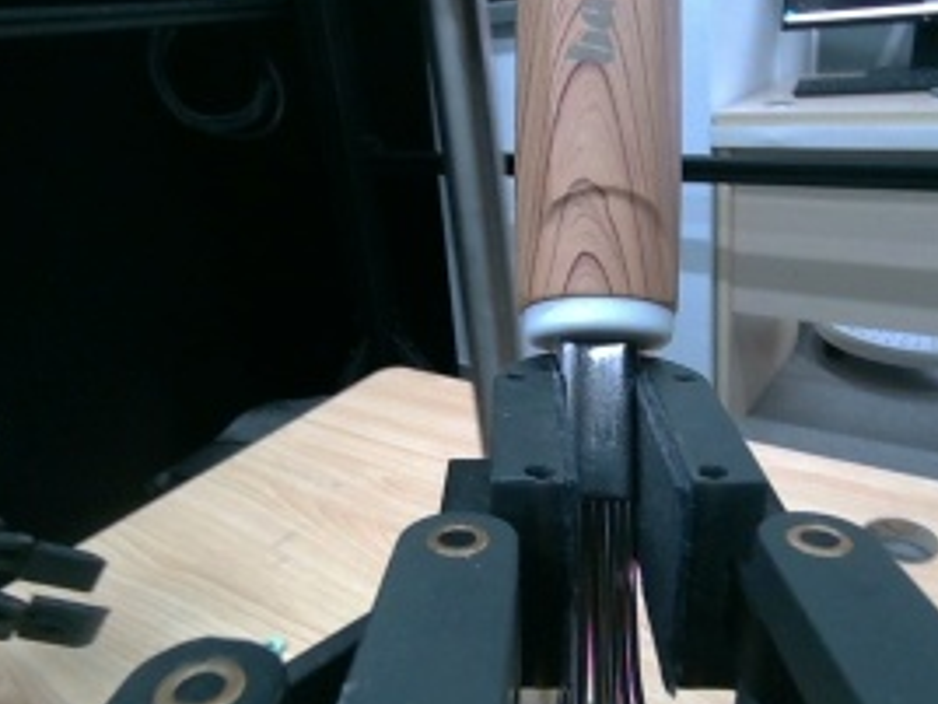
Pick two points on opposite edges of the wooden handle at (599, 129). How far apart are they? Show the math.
Actual size ≈ 2.4 cm
Opposite edges: (519, 129), (677, 129)
Size in pixels = 677 - 519 = 158 px
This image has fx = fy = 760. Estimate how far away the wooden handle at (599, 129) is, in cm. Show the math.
Depth = focal length * actual size / size in pixels = 760 * 2.4 / 158 = 11.5 cm
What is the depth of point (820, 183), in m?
1.111
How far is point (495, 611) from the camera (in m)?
0.062
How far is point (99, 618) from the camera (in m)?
0.420
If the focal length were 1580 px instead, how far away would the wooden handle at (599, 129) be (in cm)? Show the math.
Depth = focal length * actual size / size in pixels = 1580 * 2.4 / 158 = 24.0 cm
